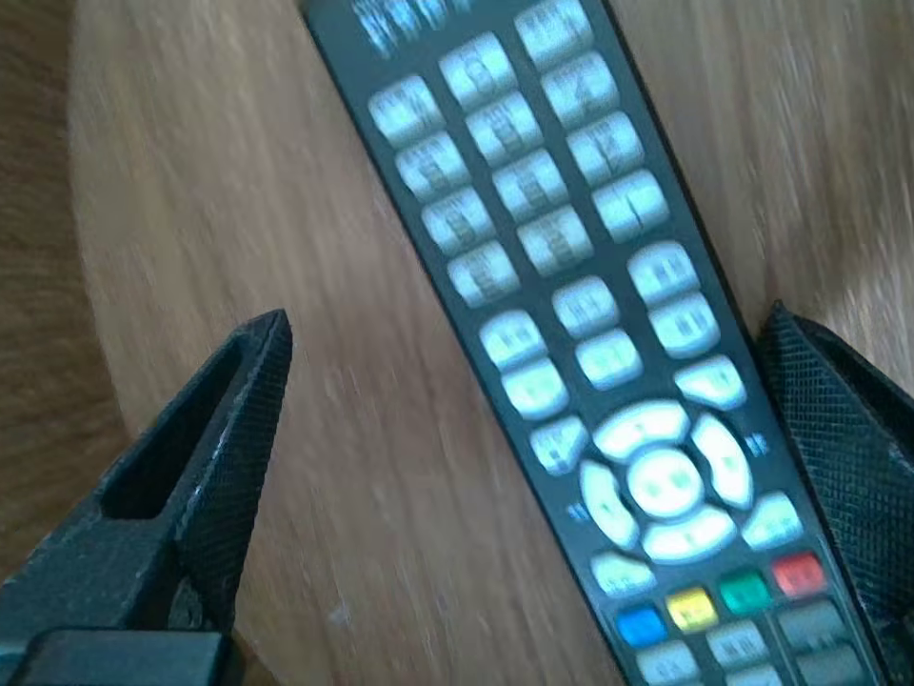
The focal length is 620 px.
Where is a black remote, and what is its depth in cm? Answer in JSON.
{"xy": [576, 315], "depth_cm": 11.3}
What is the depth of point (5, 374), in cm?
12.6
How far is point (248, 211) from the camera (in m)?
0.142
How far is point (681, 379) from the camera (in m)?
0.112
